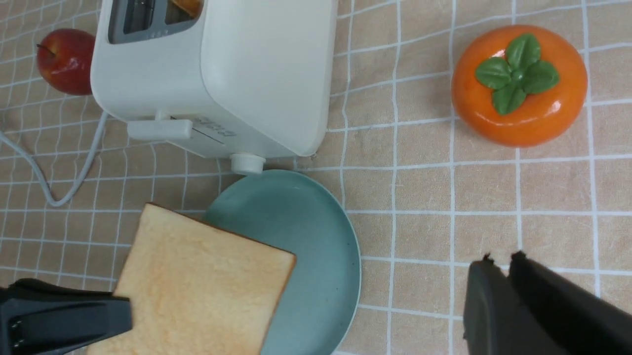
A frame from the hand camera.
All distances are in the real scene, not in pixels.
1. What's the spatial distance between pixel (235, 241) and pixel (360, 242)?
4.8 inches.
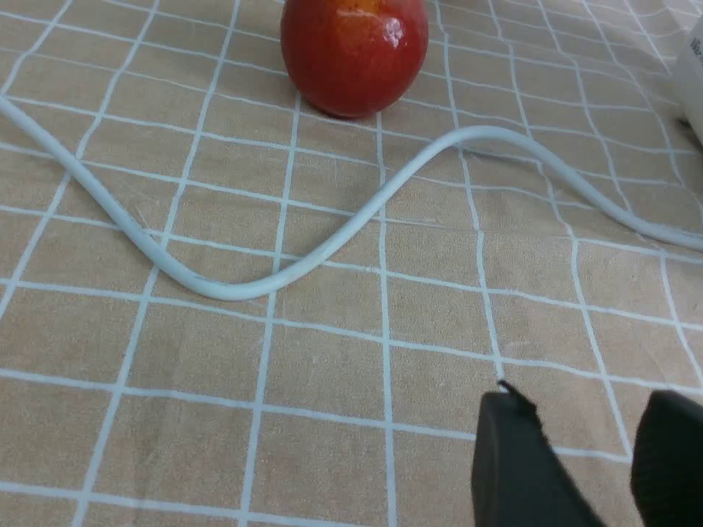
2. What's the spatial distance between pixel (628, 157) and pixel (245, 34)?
9.7 inches.
